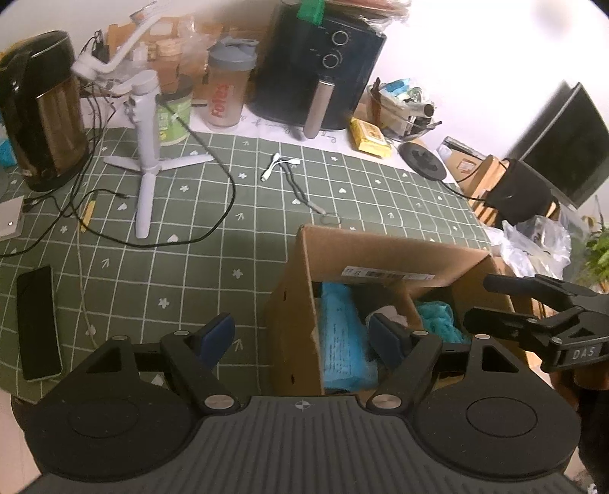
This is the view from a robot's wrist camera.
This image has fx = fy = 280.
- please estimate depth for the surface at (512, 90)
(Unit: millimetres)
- The depth is 776 millimetres.
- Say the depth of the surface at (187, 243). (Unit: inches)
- Around 14.9 inches.
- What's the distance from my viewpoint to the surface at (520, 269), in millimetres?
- Estimated at 663 millimetres.
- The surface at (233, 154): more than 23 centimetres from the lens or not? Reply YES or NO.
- YES
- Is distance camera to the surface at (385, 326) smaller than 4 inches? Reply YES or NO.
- NO
